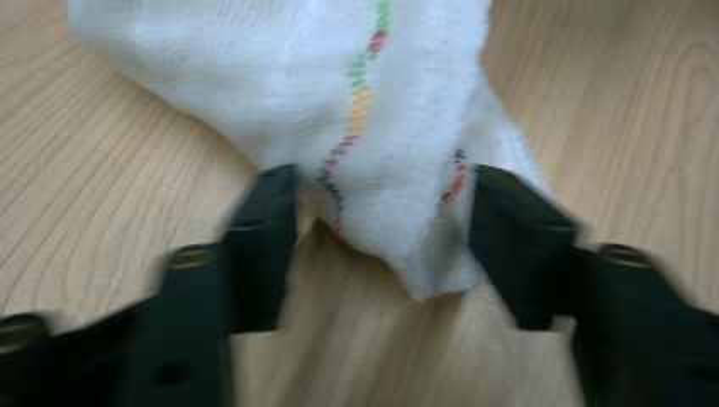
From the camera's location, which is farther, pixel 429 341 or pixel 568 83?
pixel 568 83

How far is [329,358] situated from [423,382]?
0.084 feet

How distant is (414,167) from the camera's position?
0.267 feet

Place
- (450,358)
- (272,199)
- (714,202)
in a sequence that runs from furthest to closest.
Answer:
(714,202) > (450,358) > (272,199)

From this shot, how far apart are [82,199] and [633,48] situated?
216 mm

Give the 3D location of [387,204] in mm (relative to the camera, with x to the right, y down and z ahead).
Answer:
(7, 0, 85)

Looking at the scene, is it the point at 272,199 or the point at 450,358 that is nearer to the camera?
the point at 272,199

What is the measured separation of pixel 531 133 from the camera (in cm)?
13.3

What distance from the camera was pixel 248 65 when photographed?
0.298 ft

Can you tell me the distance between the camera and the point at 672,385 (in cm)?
4.6

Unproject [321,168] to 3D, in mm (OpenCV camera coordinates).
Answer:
(-9, -8, 89)

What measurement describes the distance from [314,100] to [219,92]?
0.027m

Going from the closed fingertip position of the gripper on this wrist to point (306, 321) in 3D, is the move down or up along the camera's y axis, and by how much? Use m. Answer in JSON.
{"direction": "down", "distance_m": 0.026}

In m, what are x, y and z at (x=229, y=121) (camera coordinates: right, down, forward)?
(-0.034, -0.022, 0.097)

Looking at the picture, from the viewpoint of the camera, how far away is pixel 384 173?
8.3 cm

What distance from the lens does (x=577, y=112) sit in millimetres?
138

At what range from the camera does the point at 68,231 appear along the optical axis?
109 millimetres

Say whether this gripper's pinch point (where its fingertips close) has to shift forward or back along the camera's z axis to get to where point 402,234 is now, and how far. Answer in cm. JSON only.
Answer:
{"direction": "back", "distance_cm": 2.8}

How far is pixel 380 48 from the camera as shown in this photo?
0.281 ft

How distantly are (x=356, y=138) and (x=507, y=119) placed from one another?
69 millimetres

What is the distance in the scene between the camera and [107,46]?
0.329 ft

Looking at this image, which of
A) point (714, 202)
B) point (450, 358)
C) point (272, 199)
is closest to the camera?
point (272, 199)

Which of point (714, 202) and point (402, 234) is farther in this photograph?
point (714, 202)

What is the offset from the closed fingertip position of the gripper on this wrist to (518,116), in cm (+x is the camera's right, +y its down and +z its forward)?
(4.9, -3.9, 2.4)

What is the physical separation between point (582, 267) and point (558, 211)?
0.038 ft

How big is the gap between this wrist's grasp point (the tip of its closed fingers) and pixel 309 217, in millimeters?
26

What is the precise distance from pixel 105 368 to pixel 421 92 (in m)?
0.078
